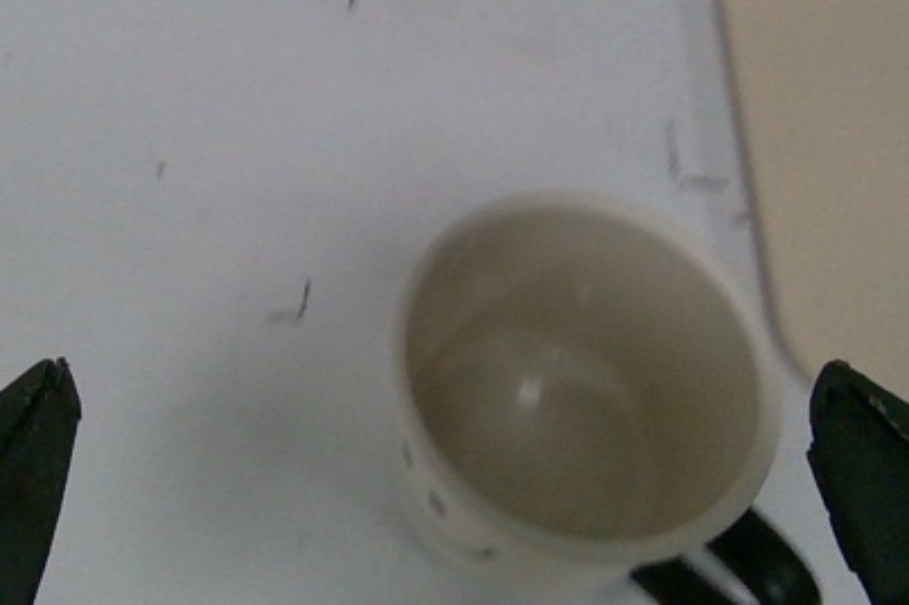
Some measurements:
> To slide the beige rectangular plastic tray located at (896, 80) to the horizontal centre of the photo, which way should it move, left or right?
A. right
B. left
B.
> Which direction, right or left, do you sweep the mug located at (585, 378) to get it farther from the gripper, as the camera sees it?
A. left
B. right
B.
